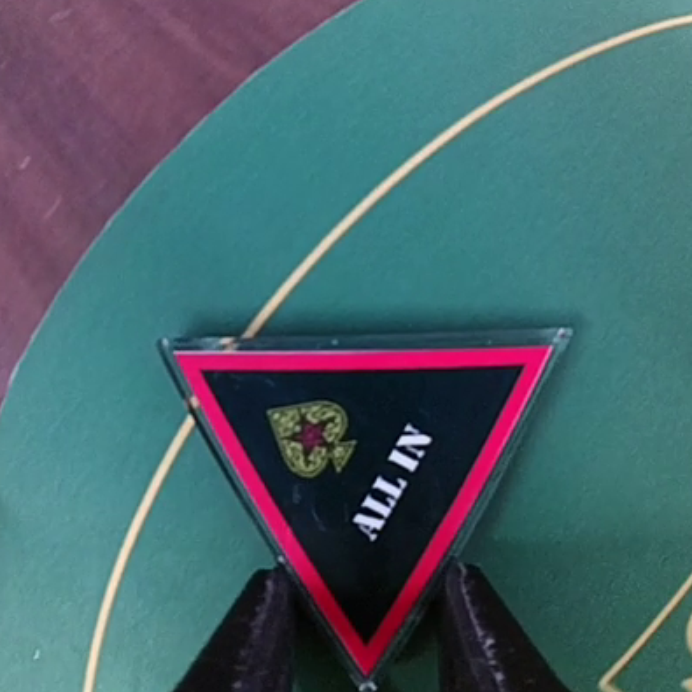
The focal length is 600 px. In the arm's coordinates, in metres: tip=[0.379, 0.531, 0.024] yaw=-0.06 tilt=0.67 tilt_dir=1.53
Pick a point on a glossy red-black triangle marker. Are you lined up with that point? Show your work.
Glossy red-black triangle marker: pixel (361, 447)
Going straight down, the gripper lands at: (367, 596)
Gap right in the image ~ -0.001 m
Gap up in the image ~ 0.027 m
Image right, in the arm's axes = (cos(yaw), sin(yaw)) = (cos(-0.06), sin(-0.06)) = (0.998, -0.060)
Image up, in the arm's axes = (-sin(yaw), cos(yaw)) = (0.060, 0.998)
Move = gap right * image right + gap up * image up = -0.001 * (0.998, -0.060) + 0.027 * (0.060, 0.998) = (0.001, 0.027) m
New position = tip + move = (0.379, 0.531) + (0.001, 0.027) = (0.380, 0.558) m
Distance to move = sqrt(0.001**2 + 0.027**2) = 0.027 m
Lined up (within 0.02 m)? 0.027 >= 0.02, so no
